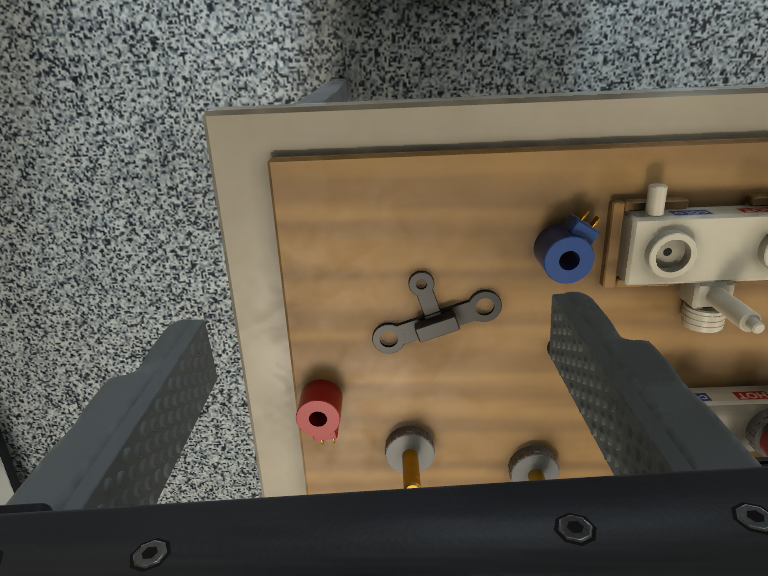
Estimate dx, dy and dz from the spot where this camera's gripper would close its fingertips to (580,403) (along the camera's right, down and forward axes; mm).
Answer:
(48, 14, -26)

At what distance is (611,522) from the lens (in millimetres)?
67

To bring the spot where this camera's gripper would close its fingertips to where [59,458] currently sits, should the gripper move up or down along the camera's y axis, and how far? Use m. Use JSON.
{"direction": "down", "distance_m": 0.018}

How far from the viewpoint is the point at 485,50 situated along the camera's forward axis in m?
1.141

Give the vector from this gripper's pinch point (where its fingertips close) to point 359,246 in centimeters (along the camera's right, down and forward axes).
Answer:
(-1.5, -4.2, 22.2)

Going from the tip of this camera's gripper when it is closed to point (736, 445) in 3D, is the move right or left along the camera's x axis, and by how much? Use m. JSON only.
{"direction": "right", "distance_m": 0.060}

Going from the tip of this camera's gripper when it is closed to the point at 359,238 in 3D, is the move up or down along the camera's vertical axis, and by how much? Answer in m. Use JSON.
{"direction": "up", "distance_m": 0.047}

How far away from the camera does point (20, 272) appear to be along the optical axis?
4.340 ft

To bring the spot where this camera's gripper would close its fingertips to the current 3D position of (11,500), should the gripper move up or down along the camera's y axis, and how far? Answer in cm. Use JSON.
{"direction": "down", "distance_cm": 2.2}

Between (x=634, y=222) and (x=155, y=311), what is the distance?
1231 millimetres

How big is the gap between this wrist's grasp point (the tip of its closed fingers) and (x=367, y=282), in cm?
23.4

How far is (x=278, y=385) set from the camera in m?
0.439

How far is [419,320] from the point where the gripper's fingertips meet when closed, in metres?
0.241

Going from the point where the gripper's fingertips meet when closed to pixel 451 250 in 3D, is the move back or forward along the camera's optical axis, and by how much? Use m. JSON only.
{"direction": "forward", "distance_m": 0.224}

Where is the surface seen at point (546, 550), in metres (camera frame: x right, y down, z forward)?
(0.018, 0.030, 0.064)

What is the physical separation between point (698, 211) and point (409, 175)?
0.186 m

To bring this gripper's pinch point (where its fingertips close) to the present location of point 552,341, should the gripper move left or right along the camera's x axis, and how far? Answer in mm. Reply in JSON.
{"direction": "right", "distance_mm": 48}

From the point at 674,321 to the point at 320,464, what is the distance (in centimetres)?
28.9

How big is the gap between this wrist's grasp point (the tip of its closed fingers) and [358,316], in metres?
0.243

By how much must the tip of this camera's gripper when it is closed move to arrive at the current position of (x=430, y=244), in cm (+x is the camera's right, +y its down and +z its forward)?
(3.3, -4.3, 22.2)
